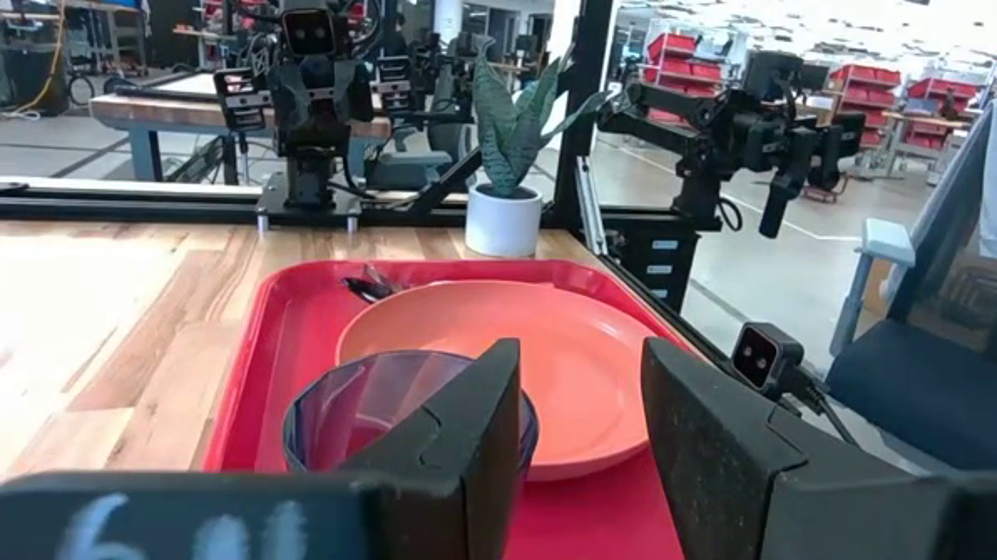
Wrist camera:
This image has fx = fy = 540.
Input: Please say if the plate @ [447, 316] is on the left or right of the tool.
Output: left
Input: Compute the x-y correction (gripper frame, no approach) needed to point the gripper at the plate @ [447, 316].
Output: left: 9.4cm, then down: 15.0cm
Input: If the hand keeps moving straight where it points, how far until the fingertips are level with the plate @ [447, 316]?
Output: ~34.7cm
